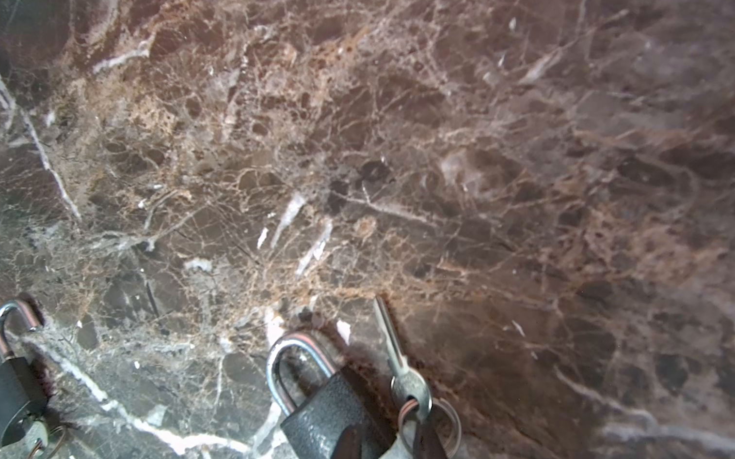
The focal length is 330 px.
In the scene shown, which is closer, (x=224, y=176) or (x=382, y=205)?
(x=382, y=205)

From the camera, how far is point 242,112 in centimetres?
14.6

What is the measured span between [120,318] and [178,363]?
0.042 m

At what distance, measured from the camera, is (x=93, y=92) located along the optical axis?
7.34 inches

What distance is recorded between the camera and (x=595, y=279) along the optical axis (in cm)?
9.0

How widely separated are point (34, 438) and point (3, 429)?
1.4 centimetres

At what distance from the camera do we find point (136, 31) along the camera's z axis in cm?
17.8

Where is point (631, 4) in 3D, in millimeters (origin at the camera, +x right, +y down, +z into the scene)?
(76, -60, 95)

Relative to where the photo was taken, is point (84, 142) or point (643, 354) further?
point (84, 142)

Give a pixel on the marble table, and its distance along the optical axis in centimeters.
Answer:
(426, 157), 11.3 centimeters

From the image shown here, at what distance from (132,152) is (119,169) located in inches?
0.45

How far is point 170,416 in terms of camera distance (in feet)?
0.476

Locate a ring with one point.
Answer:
[449, 426]

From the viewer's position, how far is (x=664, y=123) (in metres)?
0.088

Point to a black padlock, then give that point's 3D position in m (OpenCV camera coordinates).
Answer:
(321, 414), at (-0.015, 0.057, 0.104)

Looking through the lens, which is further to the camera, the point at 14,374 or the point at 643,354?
the point at 14,374

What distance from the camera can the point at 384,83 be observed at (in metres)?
0.122

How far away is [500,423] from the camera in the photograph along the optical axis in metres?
0.095

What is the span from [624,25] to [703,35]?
1.9cm

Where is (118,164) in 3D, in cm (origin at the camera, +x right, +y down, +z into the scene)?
(-12.4, -2.9, 17.4)
